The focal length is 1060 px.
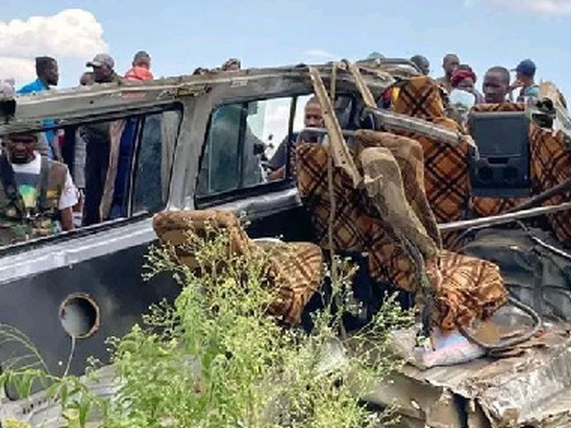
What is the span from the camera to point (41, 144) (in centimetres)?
520

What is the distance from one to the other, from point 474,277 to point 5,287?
236cm

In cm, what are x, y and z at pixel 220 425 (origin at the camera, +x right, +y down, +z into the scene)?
(-19, 62, 314)

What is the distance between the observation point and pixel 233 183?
540cm

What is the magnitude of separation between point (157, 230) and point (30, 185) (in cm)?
127

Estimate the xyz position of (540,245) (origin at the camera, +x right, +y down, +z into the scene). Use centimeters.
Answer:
(148, 18, 610)

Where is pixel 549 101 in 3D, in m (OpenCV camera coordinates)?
(1.41, -0.60, 5.61)

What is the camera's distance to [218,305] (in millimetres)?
3626

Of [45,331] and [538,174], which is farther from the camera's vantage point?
[538,174]

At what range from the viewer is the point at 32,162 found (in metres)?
5.55

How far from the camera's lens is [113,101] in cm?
474

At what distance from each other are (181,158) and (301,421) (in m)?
1.94

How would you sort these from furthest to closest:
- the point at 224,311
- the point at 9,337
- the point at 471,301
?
1. the point at 471,301
2. the point at 9,337
3. the point at 224,311

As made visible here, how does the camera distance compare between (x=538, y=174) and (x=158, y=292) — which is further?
(x=538, y=174)

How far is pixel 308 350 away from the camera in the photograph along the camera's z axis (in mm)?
3528

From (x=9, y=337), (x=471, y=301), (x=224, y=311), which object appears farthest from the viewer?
(x=471, y=301)

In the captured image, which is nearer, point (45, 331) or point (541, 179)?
point (45, 331)

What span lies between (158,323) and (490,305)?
2099 mm

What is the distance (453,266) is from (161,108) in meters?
1.73

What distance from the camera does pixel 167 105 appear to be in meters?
4.96

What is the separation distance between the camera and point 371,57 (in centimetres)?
602

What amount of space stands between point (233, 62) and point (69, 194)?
3.38 metres

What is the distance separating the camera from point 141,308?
15.6 ft
